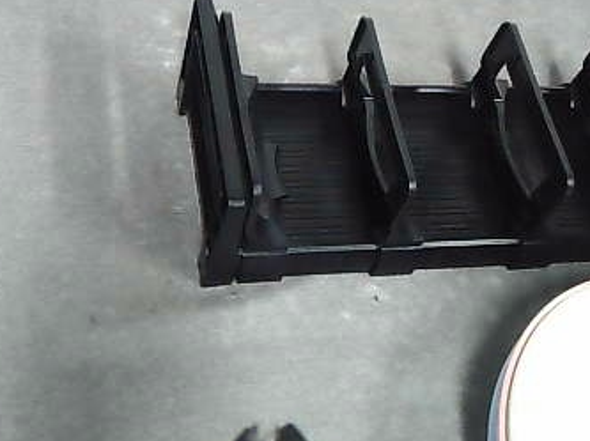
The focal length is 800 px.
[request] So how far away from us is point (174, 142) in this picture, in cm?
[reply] 43.9 cm.
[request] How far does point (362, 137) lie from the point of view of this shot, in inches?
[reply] 17.6 in.
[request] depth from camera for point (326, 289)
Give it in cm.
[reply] 41.6 cm.
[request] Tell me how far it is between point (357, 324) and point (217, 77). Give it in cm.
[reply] 14.3 cm.
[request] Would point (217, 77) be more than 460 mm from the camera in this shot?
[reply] No.
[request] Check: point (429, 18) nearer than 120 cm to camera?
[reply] Yes.
